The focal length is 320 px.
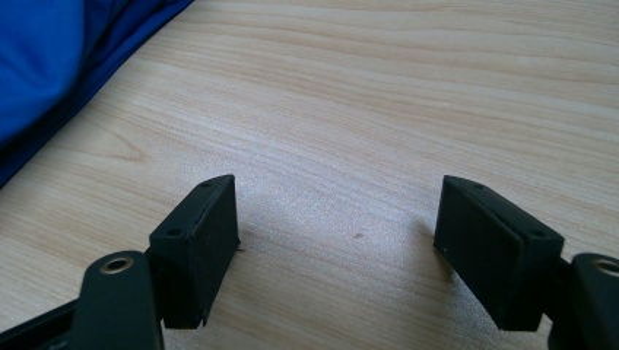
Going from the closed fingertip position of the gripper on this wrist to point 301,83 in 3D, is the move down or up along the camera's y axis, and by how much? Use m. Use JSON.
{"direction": "up", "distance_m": 0.047}

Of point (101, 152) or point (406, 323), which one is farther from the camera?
point (101, 152)

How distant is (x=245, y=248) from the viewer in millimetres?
105

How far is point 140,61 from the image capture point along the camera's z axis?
149 millimetres

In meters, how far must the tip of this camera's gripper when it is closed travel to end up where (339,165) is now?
0.01

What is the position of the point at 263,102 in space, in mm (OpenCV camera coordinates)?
(-19, -31, 136)

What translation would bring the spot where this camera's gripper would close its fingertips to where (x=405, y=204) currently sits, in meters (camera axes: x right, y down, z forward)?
(0.025, 0.004, 0.000)

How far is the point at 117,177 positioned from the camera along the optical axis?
11.8 centimetres

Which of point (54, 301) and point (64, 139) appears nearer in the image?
point (54, 301)

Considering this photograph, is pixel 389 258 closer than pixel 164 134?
Yes

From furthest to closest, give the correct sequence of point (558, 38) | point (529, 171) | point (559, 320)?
point (558, 38) > point (529, 171) > point (559, 320)

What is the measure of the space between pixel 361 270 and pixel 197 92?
101 millimetres

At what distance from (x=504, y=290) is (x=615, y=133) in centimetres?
11.2

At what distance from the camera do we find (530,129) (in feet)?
0.42

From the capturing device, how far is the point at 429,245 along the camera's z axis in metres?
0.10

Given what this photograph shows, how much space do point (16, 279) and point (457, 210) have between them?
0.438 ft

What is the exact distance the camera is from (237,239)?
104 millimetres

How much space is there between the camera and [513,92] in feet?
0.46

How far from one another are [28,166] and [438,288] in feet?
0.51

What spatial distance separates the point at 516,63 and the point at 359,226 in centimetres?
11.4

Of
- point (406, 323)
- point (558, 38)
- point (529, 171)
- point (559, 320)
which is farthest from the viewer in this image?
point (558, 38)

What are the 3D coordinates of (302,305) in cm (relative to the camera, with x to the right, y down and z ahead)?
(-0.2, 4.0, 9.6)

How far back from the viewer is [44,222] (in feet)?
0.36

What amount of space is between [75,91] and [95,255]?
8.1 cm

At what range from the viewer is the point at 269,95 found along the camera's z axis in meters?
0.14

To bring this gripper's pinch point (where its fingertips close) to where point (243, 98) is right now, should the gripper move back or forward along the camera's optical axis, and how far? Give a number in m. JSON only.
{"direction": "forward", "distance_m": 0.025}

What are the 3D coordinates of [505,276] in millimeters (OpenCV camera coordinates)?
(40, 21, 65)
